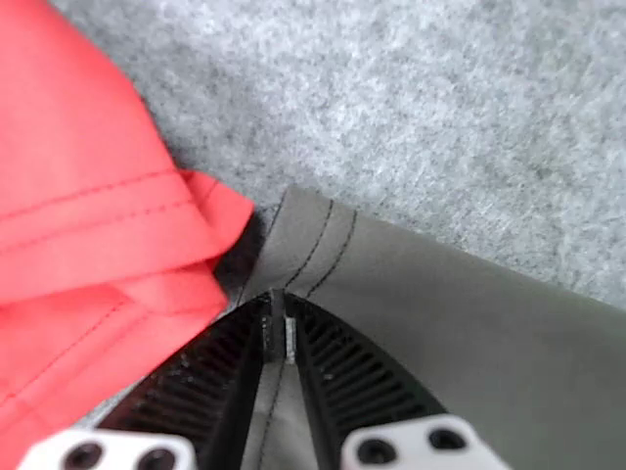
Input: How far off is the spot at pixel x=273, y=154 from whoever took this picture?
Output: Approx. 0.113 m
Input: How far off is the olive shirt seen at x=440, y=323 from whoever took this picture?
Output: Approx. 0.120 m
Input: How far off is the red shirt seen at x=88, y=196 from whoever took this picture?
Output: Approx. 0.083 m
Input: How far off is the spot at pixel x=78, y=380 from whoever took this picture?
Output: Approx. 0.114 m
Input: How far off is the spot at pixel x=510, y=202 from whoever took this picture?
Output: Approx. 0.118 m
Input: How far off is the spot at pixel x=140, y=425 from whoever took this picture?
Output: Approx. 0.080 m
